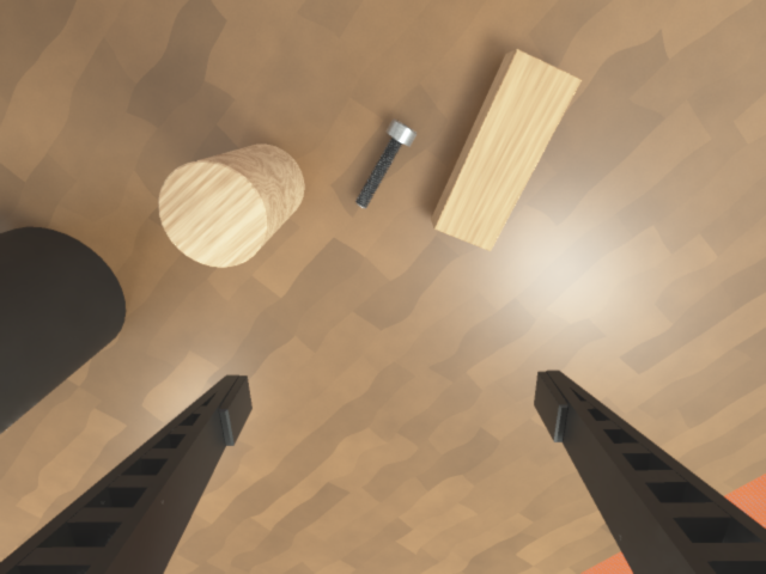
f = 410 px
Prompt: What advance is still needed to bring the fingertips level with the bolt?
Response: 13.0 centimetres

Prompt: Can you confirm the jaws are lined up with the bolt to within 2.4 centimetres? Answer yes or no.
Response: no

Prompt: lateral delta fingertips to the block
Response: 5.7 centimetres right

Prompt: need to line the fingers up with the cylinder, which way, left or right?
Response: left

